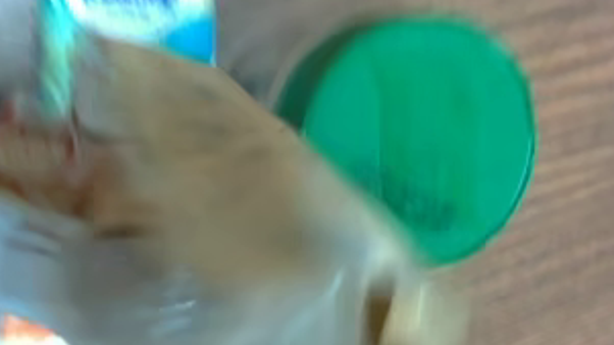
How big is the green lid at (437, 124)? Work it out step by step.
Actual size: about 6.4 cm
Opposite edges: (341, 32), (518, 201)
Apparent size = sqrt((518 - 341)^2 + (201 - 32)^2) = 245 px
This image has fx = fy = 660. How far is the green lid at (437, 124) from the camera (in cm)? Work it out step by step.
Distance from the camera = focal length * actual size / apparent size = 660 * 6.4 / 245 = 17.2 cm
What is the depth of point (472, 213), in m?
0.171
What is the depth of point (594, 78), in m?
0.267
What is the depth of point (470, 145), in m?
0.167
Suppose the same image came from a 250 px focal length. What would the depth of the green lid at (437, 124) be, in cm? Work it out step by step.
Distance from the camera = focal length * actual size / apparent size = 250 * 6.4 / 245 = 6.5 cm
